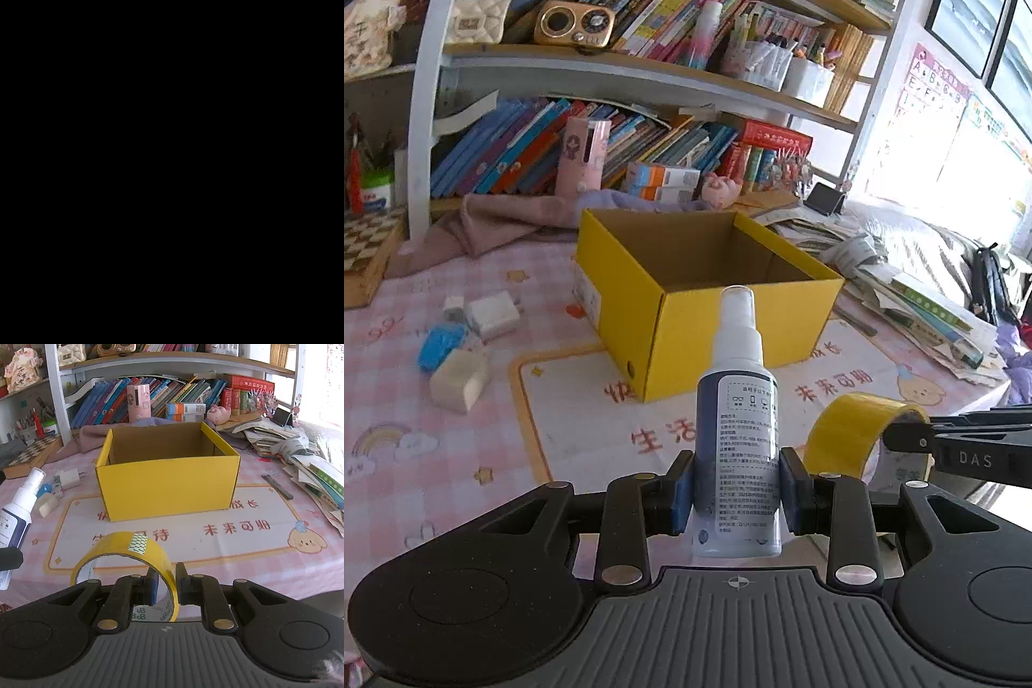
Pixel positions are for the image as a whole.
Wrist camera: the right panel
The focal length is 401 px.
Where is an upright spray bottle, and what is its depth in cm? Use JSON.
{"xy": [738, 421], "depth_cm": 13.2}
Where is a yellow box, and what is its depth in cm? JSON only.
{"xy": [696, 292], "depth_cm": 32.2}
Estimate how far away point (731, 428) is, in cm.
13.1
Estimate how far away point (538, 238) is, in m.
0.58
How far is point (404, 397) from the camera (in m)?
0.28
